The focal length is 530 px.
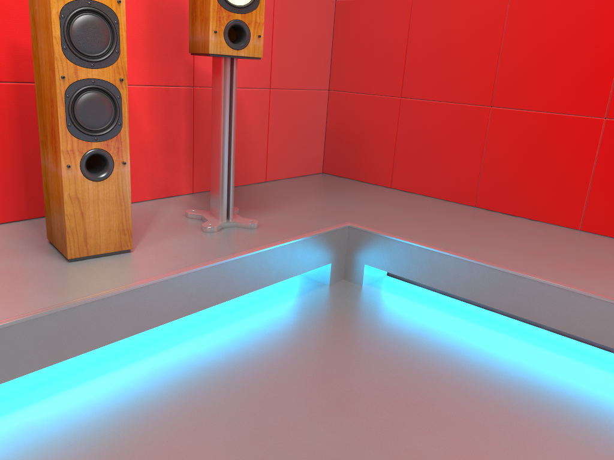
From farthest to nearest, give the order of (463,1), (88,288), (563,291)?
1. (463,1)
2. (563,291)
3. (88,288)

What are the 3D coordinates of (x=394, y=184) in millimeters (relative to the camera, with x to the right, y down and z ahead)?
(491, -255, 2990)

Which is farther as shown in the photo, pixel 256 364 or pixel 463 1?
pixel 463 1

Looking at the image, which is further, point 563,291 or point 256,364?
point 563,291

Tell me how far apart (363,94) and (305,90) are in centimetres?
33

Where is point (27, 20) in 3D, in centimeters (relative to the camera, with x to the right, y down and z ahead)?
(-97, -72, 184)

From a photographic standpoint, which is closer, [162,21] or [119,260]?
[119,260]

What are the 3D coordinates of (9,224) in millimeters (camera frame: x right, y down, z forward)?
(-1088, -21, 1943)

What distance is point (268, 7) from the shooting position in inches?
105

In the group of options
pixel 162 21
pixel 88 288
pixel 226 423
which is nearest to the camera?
pixel 226 423

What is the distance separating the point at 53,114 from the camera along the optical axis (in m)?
1.53

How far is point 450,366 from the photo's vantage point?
1.68 meters

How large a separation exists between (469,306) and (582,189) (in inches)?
31.2

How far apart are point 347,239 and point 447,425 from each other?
1.01m

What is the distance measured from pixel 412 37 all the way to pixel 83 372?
7.29ft

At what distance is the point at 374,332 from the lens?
1.86 meters

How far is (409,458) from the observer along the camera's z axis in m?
1.26

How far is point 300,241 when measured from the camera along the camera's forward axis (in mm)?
2017

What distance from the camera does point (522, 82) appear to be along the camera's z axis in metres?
2.45

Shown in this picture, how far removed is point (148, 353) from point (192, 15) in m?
1.21

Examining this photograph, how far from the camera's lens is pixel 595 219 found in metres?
2.35

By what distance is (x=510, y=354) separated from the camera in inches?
69.9

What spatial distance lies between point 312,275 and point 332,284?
0.10m
